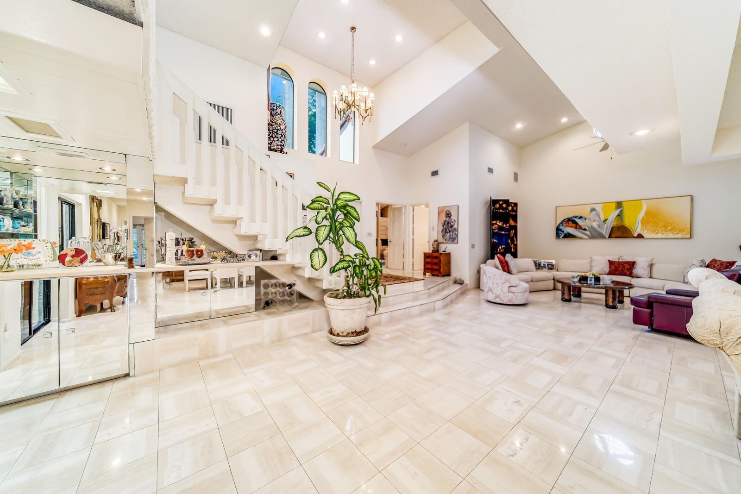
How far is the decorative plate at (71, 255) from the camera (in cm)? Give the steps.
Endpoints: (58, 256), (88, 256)
Actual span ≈ 30.3 cm
Span in pixels = 88 − 58 = 30 px
Focal length ≈ 250 px
Distance from the camera = focal length × actual span / span in pixels = 250 × 30.3 / 30 = 252.5 cm
